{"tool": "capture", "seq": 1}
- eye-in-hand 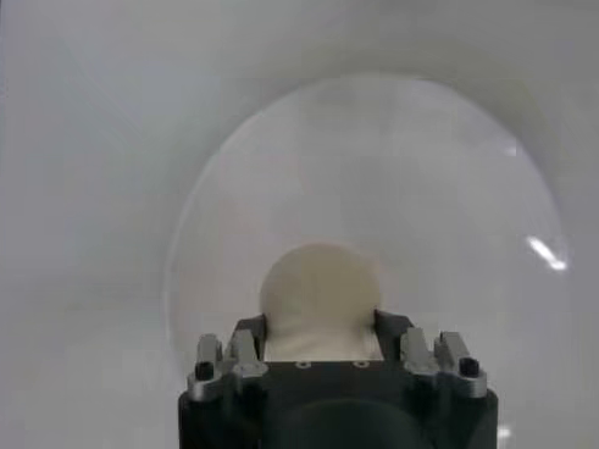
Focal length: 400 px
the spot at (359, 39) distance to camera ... 309 mm
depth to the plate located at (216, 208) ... 280 mm
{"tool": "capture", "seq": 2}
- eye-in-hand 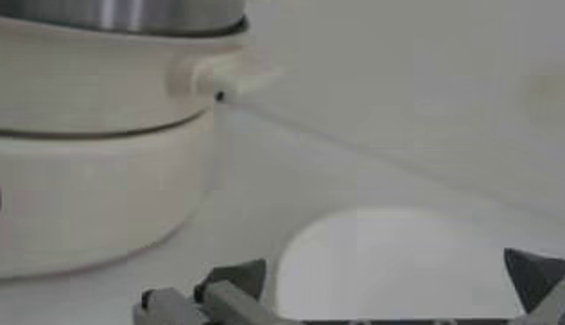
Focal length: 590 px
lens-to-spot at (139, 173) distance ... 360 mm
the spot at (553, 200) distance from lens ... 646 mm
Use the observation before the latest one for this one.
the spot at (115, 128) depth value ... 281 mm
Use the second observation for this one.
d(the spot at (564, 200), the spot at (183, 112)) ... 474 mm
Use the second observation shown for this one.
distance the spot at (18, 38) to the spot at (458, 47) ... 471 mm
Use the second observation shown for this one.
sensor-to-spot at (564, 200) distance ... 642 mm
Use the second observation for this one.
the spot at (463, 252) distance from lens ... 483 mm
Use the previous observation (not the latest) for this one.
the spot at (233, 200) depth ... 282 mm
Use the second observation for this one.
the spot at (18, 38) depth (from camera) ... 286 mm
